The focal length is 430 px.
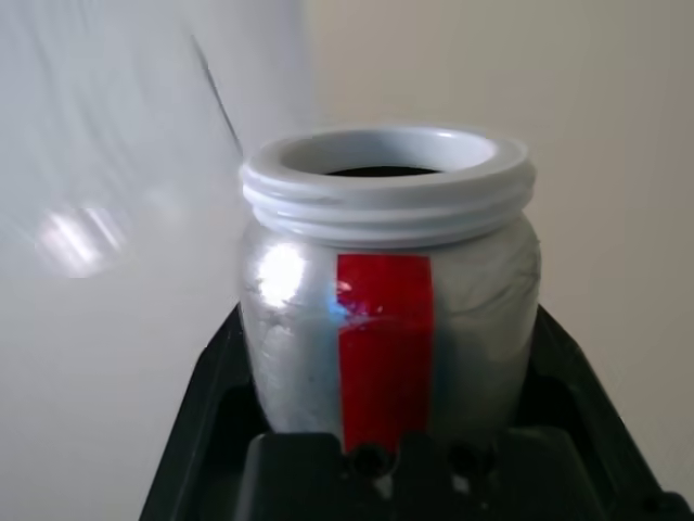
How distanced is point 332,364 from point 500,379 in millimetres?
30

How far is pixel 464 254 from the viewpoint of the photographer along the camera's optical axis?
0.066 meters

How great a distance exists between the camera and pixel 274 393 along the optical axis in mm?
76

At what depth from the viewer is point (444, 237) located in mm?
64

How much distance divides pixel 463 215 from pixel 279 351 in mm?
36

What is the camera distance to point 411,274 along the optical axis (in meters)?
0.064

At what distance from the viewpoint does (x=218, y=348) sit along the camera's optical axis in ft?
0.292

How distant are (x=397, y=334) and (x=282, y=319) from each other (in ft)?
0.060

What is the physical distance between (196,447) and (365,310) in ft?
0.118

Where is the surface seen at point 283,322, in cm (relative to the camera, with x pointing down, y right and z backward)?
(1.0, -1.0, -6.8)

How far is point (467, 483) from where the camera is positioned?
0.057 metres

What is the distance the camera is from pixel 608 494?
2.42 inches

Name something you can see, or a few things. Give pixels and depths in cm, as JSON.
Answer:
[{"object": "silver medicine bottle", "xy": [299, 348], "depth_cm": 6.8}]

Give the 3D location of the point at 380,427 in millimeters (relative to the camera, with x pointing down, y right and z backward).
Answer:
(27, 5, -70)

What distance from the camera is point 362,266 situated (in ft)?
0.210
